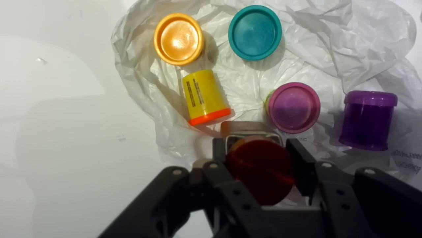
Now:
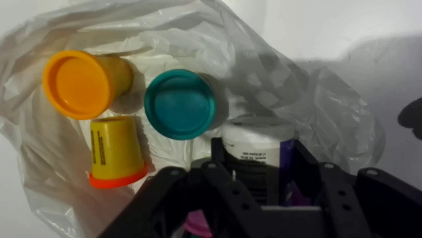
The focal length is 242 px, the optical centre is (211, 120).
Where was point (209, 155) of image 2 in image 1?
[275, 90]
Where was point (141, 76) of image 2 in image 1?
[211, 38]
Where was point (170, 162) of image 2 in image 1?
[244, 105]
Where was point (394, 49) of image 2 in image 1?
out of view
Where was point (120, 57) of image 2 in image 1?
hidden
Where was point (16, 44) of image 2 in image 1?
[138, 13]
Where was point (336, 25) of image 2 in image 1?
out of view
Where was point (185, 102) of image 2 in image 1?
[257, 30]
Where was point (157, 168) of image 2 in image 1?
[233, 113]
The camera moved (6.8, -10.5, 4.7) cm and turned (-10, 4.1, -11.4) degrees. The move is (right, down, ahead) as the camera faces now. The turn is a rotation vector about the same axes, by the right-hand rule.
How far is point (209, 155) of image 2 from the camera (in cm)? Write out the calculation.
Match in image 1: (275, 90)
Lens distortion: small
Without the rotation = (275, 90) rotated by (10, -4.1, 11.4) degrees = (268, 59)
Parallax in y = 59 - 155 = -96 px
Pixels from centre = 59 - 120 = -61 px
Depth = (focal length * move down - pixels from centre * move ahead) / parallax = (242 * (-10.5) - (-61) * 4.7) / (-96) = (-2541 - (-286.7)) / (-96) = -2254.3 / (-96) = 23.5 cm
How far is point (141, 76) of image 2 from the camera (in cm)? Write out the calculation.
Match in image 1: (211, 38)
Lens distortion: small
Without the rotation = (211, 38) rotated by (10, -4.1, 11.4) degrees = (215, -12)
Parallax in y = -12 - 76 = -88 px
Pixels from centre = -12 - 120 = -132 px
Depth = (focal length * move down - pixels from centre * move ahead) / parallax = (242 * (-10.5) - (-132) * 4.7) / (-88) = (-2541 - (-620.4)) / (-88) = -1920.6 / (-88) = 21.8 cm
